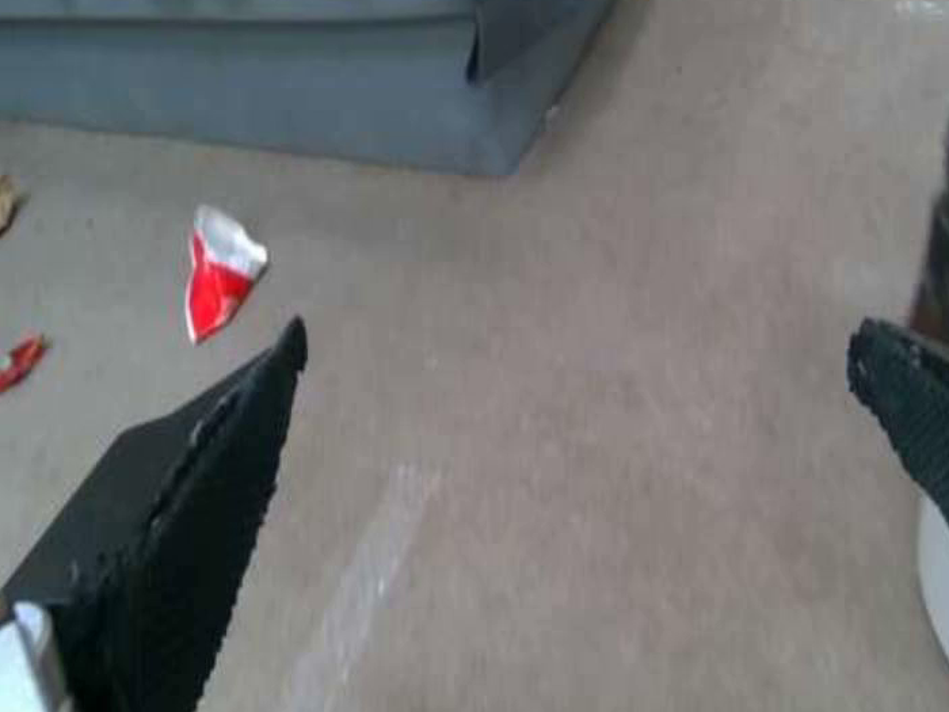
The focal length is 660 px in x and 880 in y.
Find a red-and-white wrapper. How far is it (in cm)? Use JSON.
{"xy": [217, 270], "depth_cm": 83.1}
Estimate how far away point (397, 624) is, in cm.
52.4
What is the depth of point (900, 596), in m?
0.455
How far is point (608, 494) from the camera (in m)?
0.551
